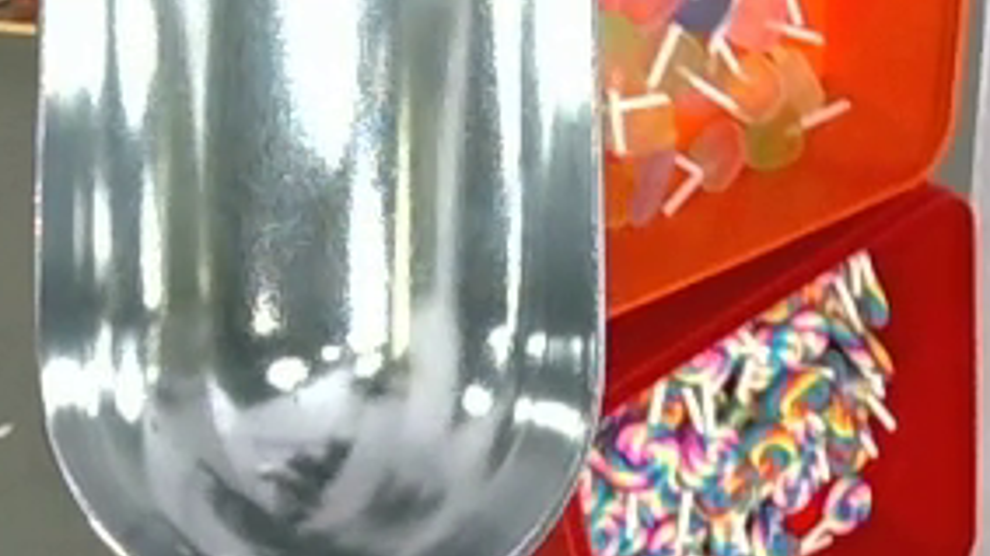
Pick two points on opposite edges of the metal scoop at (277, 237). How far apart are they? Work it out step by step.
Physical span ≈ 5.1 cm
Edges: (40, 237), (599, 237)
Span in pixels = 599 − 40 = 559 px
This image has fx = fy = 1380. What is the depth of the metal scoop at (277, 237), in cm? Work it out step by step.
Depth = focal length × physical span ÷ span in pixels = 1380 × 5.1 ÷ 559 = 12.6 cm
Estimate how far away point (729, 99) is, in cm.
44.6
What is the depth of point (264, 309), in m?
0.120
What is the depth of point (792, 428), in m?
0.529
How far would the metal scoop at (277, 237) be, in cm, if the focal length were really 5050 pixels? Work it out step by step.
Depth = focal length × physical span ÷ span in pixels = 5050 × 5.1 ÷ 559 = 46.1 cm
